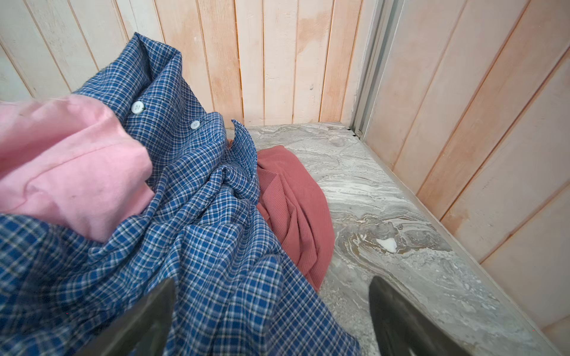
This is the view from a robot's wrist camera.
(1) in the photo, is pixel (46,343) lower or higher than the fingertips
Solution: Pixel (46,343) is lower in the photo.
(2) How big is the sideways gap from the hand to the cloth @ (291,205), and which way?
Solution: From here, 0.023 m right.
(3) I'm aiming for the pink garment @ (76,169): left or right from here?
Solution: For the pink garment @ (76,169), it's left.
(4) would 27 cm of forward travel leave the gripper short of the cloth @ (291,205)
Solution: no
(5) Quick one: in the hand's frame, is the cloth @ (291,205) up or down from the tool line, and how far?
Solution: Shift 0.043 m down.
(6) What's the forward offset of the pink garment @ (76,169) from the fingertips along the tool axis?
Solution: 0.041 m more.
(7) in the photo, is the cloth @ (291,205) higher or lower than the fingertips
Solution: The cloth @ (291,205) is higher in the photo.
